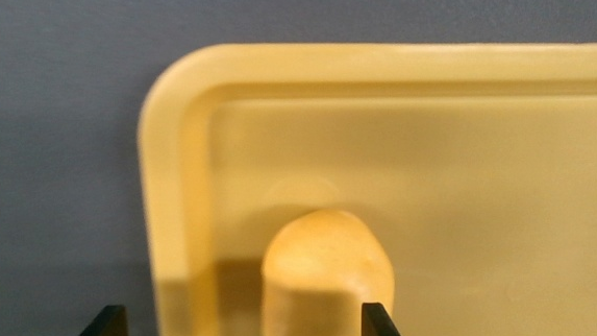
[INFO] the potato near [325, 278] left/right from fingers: right by 1.3 in
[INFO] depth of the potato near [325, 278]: 6.8 in
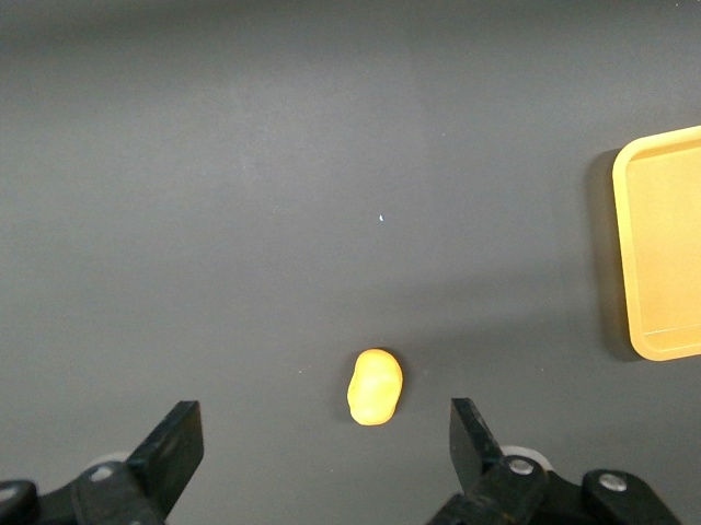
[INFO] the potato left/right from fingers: right by 1.3 in
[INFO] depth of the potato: 19.3 in
